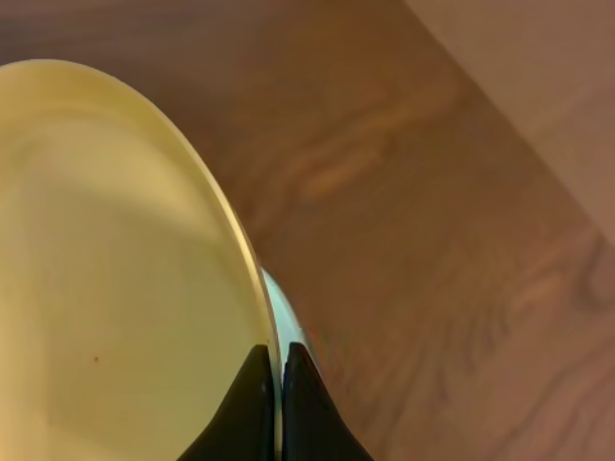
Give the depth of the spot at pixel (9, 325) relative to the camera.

13 cm

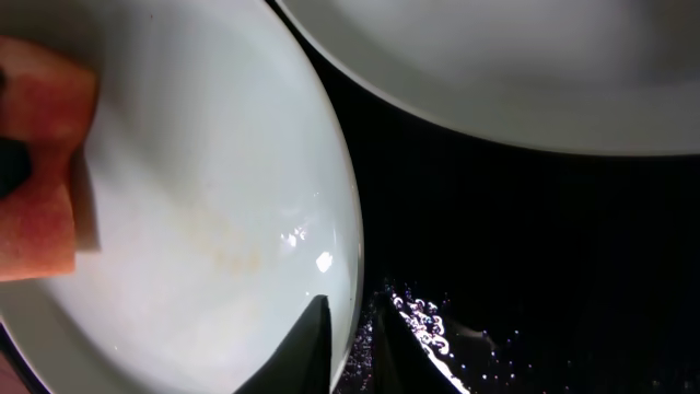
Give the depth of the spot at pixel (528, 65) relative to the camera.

9 cm

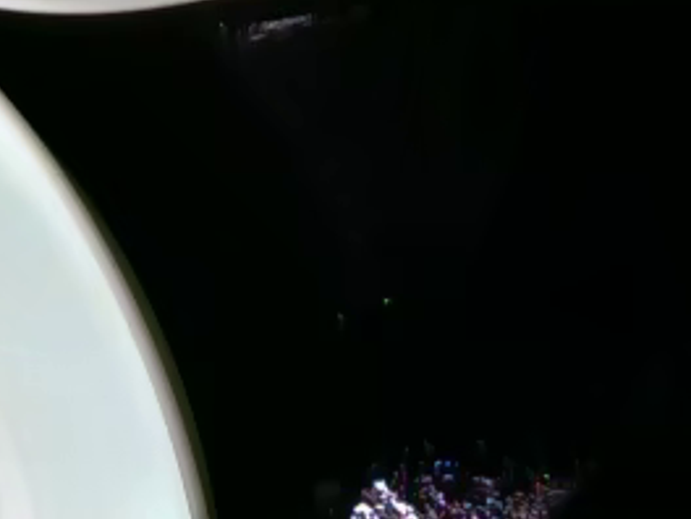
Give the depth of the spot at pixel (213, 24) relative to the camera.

11 cm

